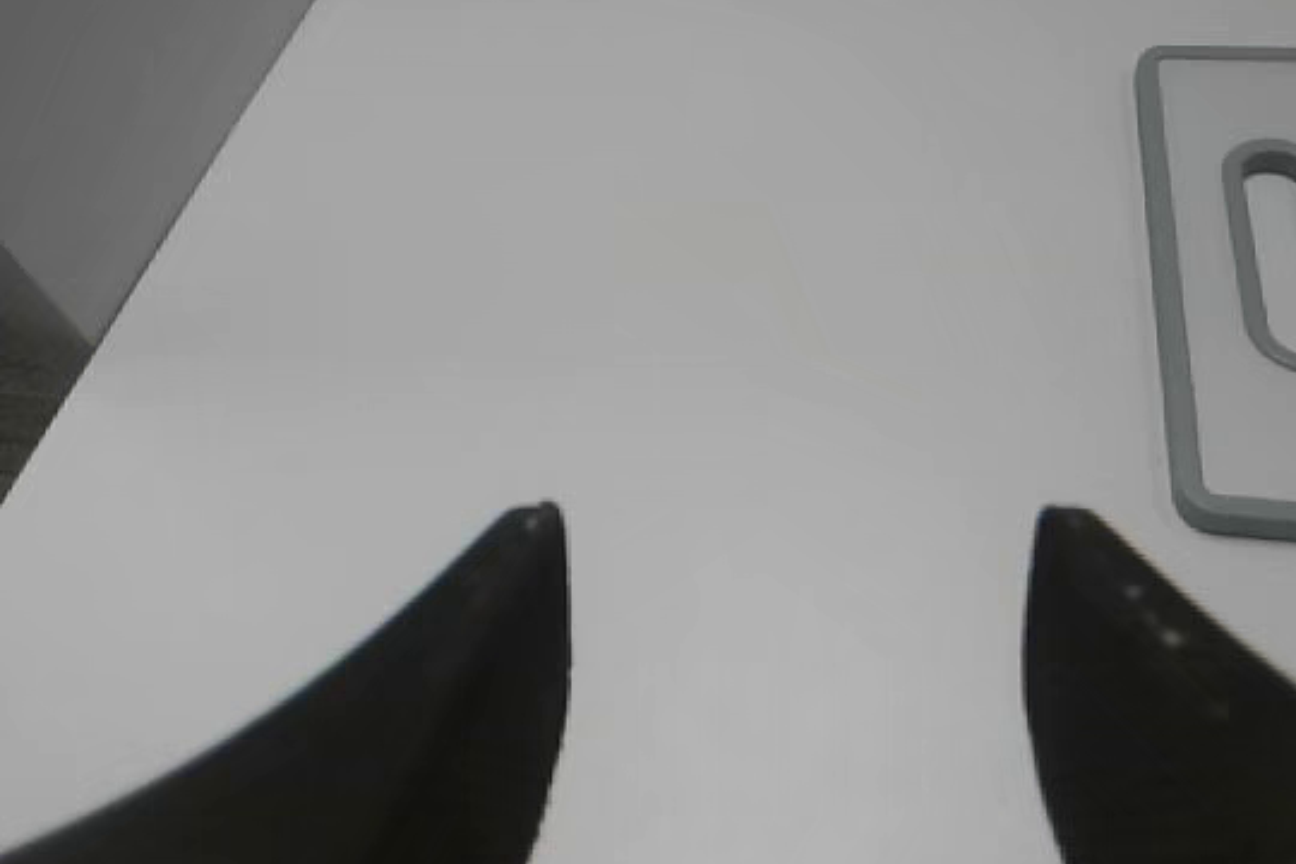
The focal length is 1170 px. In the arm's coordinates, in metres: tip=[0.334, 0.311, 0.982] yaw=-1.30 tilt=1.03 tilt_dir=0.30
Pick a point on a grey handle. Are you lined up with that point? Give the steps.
Grey handle: at (1282, 159)
Spot straight below the gripper: below the image
Gap right in the image: about 0.184 m
Gap up in the image: about 0.276 m
Image right, in the arm's axes = (cos(yaw), sin(yaw)) = (cos(-1.30), sin(-1.30)) = (0.267, -0.964)
Image up, in the arm's axes = (-sin(yaw), cos(yaw)) = (0.964, 0.267)
Move = gap right * image right + gap up * image up = 0.184 * (0.267, -0.964) + 0.276 * (0.964, 0.267) = (0.315, -0.104) m
Target = tip + move = (0.334, 0.311) + (0.315, -0.104) = (0.649, 0.207) m
Distance to move = sqrt(0.315^2 + (-0.104)^2) = 0.332 m
Lined up (within 0.02 m)? 0.332 >= 0.02, so no
